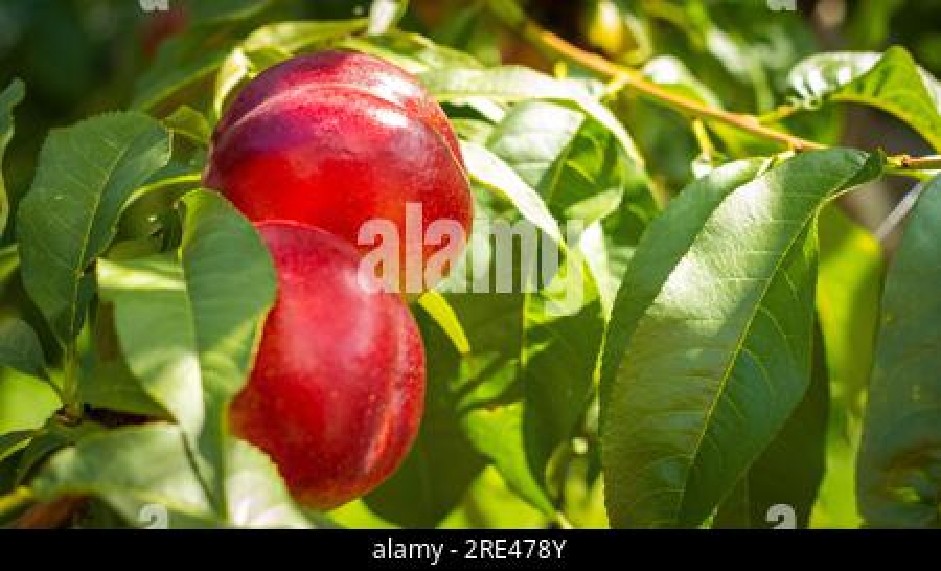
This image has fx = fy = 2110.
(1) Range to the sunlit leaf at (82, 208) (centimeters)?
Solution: Depth: 50 centimeters.
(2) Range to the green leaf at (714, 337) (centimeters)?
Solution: Depth: 50 centimeters.
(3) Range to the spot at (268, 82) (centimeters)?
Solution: Depth: 51 centimeters.
